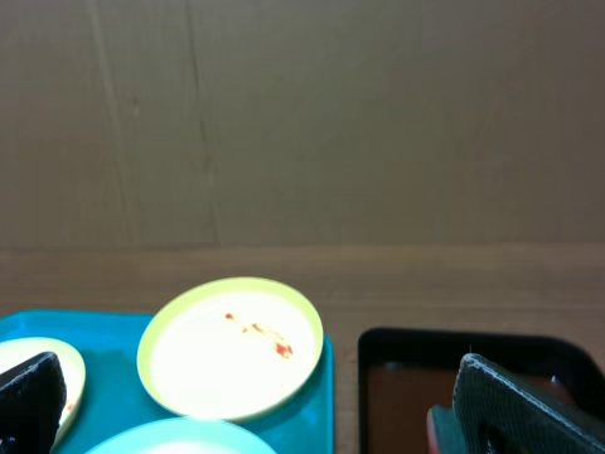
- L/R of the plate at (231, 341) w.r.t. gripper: left
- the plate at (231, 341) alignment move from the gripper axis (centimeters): left by 3, down by 23
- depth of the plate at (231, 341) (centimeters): 44
